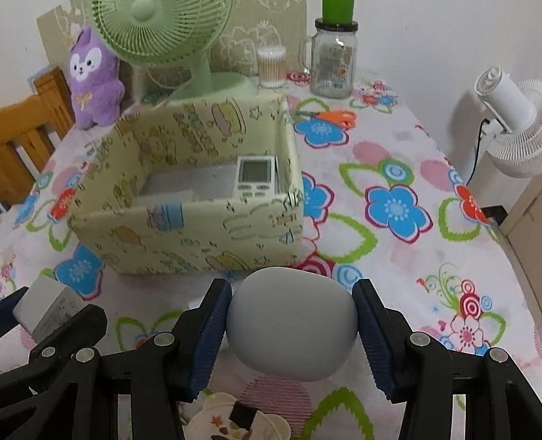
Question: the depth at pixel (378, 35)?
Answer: 47.1 centimeters.

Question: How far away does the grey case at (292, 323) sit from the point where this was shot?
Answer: 10.2 centimeters.

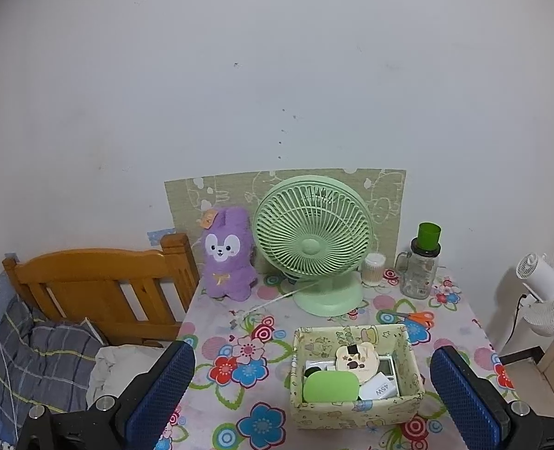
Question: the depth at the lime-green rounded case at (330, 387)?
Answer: 39.5 centimeters.

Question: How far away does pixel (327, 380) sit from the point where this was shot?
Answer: 40.9 centimeters.

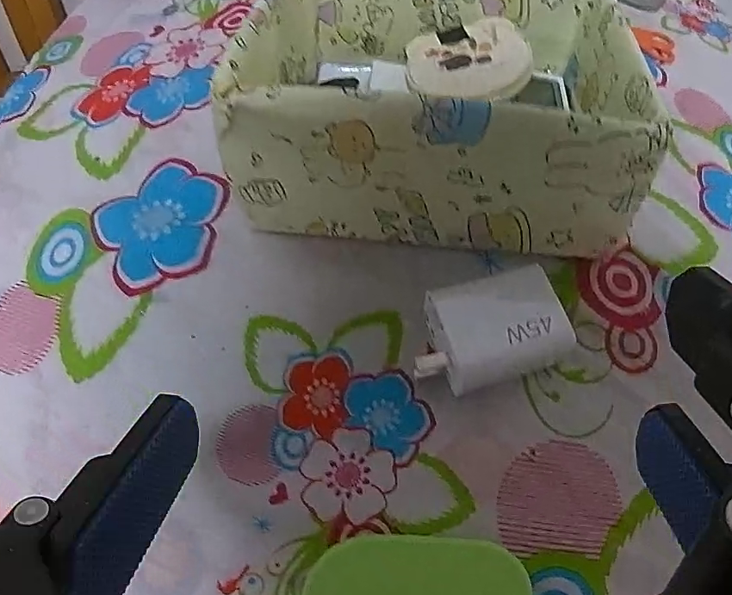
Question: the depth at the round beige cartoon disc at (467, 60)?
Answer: 27.1 centimeters.

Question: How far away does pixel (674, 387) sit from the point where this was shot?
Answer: 22.7 centimeters.

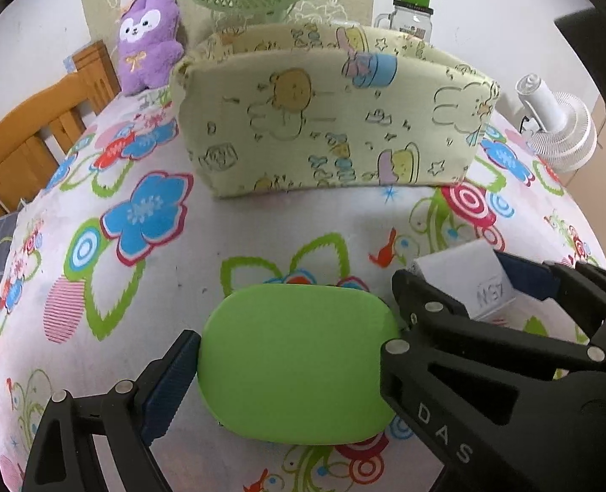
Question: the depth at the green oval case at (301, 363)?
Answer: 9.6 centimeters.

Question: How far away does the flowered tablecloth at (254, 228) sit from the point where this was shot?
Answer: 16.2 centimeters.

